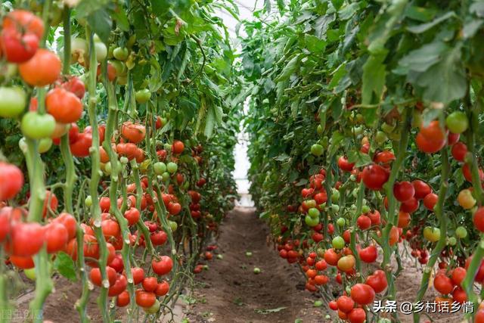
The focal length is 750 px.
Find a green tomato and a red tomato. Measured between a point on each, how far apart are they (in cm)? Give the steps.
Green tomato: at (37, 125), depth ≈ 134.0 cm
Red tomato: at (41, 68), depth ≈ 132.6 cm
Difference across the image ≈ 10.0 cm
Depth difference = 134.0 - 132.6 = 1.4 cm
Straight-line distance = √(difference across the image² + depth difference²) = √(10.0² + 1.4²) = 10.1 cm
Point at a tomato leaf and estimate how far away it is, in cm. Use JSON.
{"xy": [65, 265], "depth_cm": 151.4}
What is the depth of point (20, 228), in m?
1.304
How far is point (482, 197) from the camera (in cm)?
163.8
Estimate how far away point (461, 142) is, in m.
1.728
